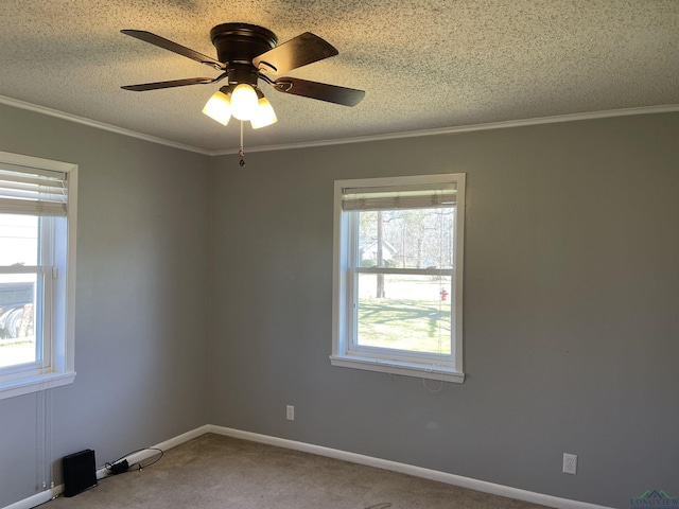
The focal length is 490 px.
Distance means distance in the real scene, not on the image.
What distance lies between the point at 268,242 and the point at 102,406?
1.70 m

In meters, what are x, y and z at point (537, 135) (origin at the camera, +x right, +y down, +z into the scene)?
(1.26, -0.76, 3.12)

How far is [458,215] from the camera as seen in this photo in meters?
3.33

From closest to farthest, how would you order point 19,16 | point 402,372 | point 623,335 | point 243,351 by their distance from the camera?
point 19,16, point 623,335, point 402,372, point 243,351

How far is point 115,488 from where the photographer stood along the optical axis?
322 cm

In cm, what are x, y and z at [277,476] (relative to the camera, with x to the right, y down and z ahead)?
(-43, 156, 343)

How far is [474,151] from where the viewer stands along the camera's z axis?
10.8 feet

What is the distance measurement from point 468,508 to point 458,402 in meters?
0.64

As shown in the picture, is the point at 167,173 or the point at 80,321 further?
the point at 167,173

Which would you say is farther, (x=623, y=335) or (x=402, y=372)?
(x=402, y=372)

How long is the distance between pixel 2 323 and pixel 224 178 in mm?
1973

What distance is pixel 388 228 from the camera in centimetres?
367

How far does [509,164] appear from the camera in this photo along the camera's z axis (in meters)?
3.20

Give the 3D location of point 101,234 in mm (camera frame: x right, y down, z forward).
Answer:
(-1656, -136, 3400)

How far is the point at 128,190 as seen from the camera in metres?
3.60

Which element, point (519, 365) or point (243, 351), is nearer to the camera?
point (519, 365)

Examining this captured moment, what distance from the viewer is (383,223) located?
12.1 feet

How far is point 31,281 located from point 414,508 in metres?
2.77

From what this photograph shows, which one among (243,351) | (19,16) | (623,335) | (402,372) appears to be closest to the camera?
(19,16)

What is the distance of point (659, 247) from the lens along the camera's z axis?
2.82 meters

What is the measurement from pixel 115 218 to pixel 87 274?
17.4 inches

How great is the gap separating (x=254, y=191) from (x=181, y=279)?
0.95 meters

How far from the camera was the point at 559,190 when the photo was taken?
3.06 m
